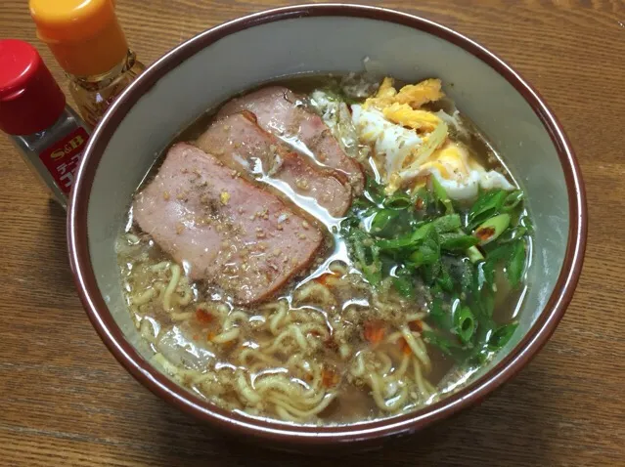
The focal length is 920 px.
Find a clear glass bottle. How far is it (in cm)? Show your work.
Pixel: (104, 88)
Edges: (78, 107), (138, 61)
Span in the image = √((138 - 78)² + (107 - 61)²) = 76 px
True span ≈ 2.9 cm
Depth = focal length × true span / span in the image = 920 × 2.9 / 76 = 35.1 cm
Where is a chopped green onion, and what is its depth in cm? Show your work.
Pixel: (515, 264)
Edges: (513, 287), (519, 239)
Span in the image = √((519 - 513)² + (287 - 239)²) = 48 px
True span ≈ 1.7 cm
Depth = focal length × true span / span in the image = 920 × 1.7 / 48 = 32.6 cm
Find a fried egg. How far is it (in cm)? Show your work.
Pixel: (422, 150)
Edges: (351, 109), (513, 188)
Span in the image = √((513 - 351)² + (188 - 109)²) = 180 px
True span ≈ 6.9 cm
Depth = focal length × true span / span in the image = 920 × 6.9 / 180 = 35.3 cm
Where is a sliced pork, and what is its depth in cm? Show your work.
Pixel: (223, 225)
Edges: (151, 182), (301, 270)
Span in the image = √((301 - 151)² + (270 - 182)²) = 174 px
True span ≈ 6.5 cm
Depth = focal length × true span / span in the image = 920 × 6.5 / 174 = 34.4 cm
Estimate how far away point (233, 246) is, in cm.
33.7
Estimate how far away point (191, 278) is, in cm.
33.4
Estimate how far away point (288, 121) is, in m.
0.367
